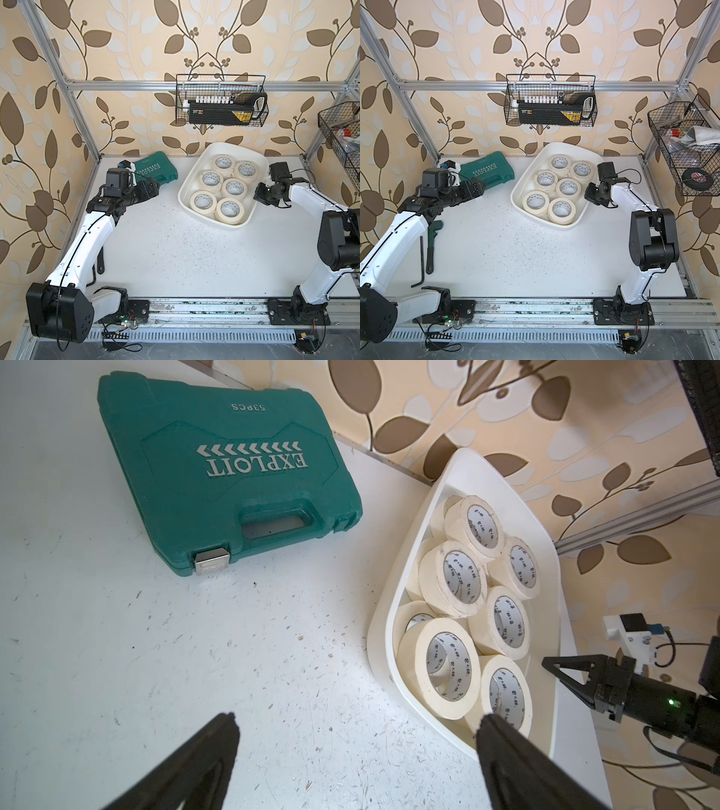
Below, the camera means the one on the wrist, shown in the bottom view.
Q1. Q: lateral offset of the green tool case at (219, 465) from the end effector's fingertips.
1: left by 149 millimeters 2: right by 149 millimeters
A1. 1

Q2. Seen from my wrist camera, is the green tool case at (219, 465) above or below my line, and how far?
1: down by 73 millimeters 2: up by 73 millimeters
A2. 2

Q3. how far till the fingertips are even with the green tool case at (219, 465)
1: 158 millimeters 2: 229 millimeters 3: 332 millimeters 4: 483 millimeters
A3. 2

